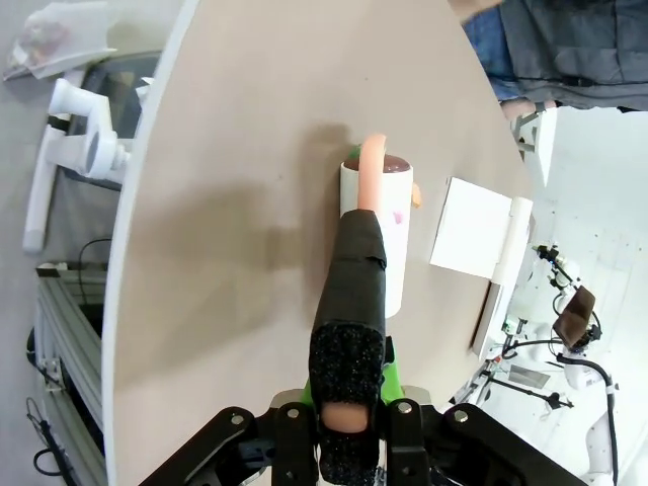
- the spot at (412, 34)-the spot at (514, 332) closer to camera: spot at (412, 34)
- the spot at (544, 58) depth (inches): 22.6
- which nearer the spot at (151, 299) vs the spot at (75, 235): spot at (151, 299)
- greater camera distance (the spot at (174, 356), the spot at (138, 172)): spot at (174, 356)
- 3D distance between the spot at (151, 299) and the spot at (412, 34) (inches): 10.6
